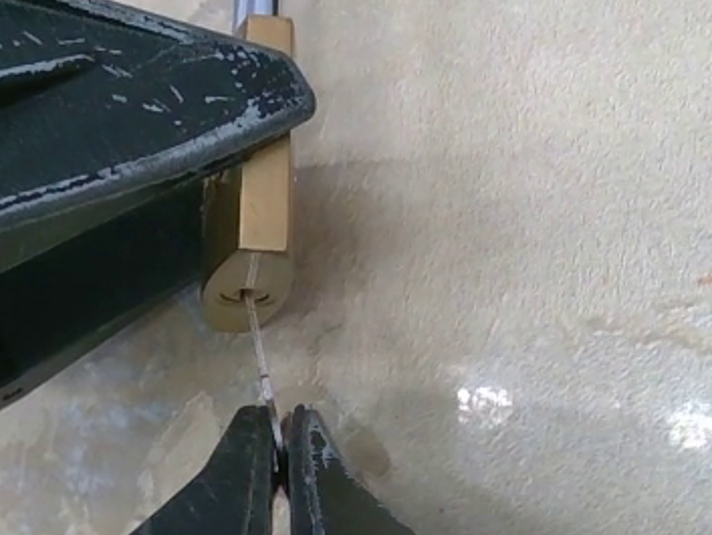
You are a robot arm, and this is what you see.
Give the depth of point column 279, row 350 relative to the camera. [centimeters] Return JSON. Answer: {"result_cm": 18.5}
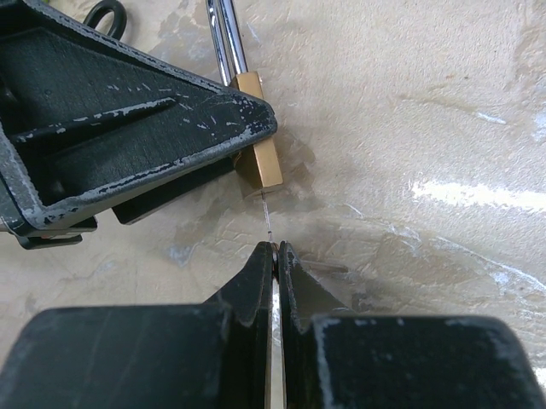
Give the depth of point column 144, row 123 relative to the camera. [centimeters] Return JSON. Answer: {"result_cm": 11.0}
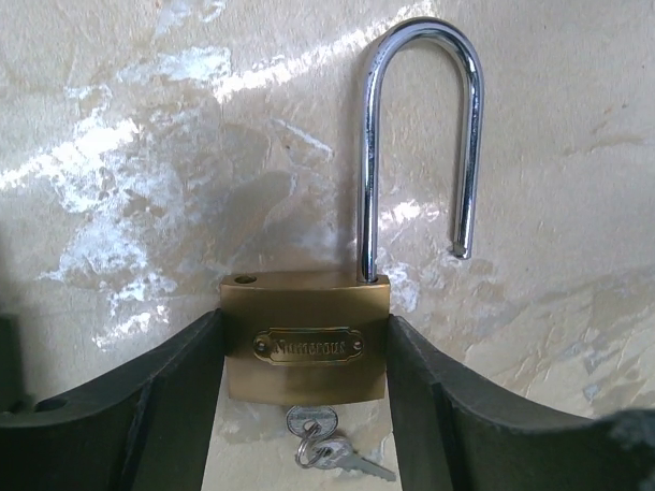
Give the depth of point column 596, row 404 relative to the camera. [centimeters] Return JSON. Answer: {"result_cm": 19.4}
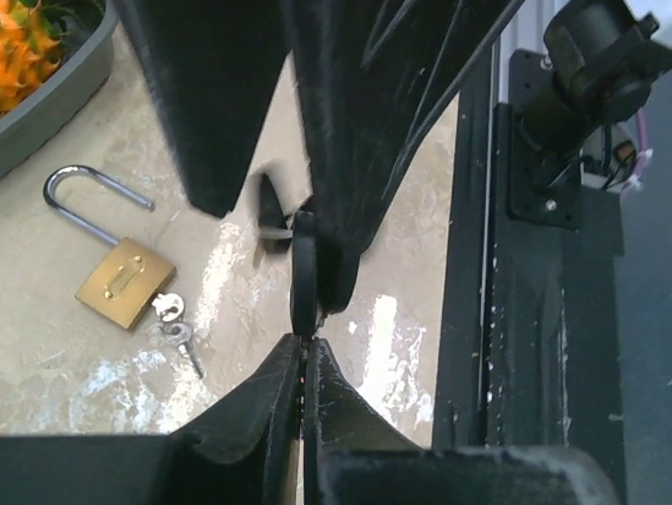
Give the depth of point column 427, row 425 relative to the camera. [centimeters] Return JSON. Answer: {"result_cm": 35.1}
